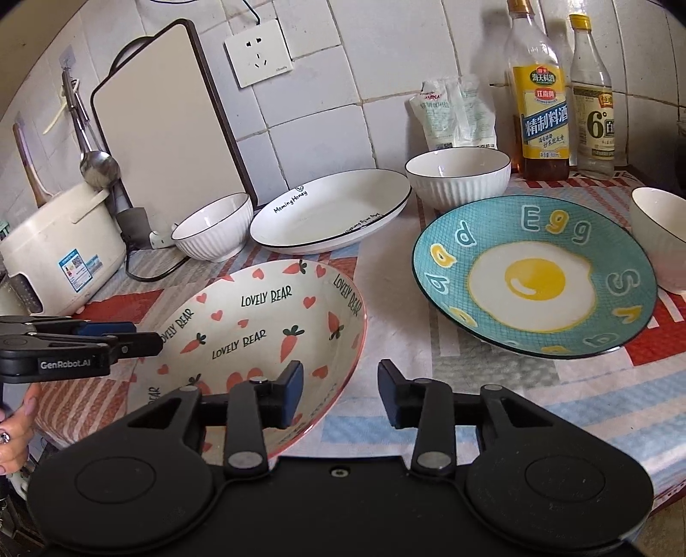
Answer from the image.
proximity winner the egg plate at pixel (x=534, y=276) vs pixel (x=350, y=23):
The egg plate at pixel (x=534, y=276)
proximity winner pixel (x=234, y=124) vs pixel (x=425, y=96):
Pixel (x=425, y=96)
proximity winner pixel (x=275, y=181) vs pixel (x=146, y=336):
Pixel (x=146, y=336)
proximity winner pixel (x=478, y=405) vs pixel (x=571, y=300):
Pixel (x=478, y=405)
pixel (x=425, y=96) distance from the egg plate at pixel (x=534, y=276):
30.3cm
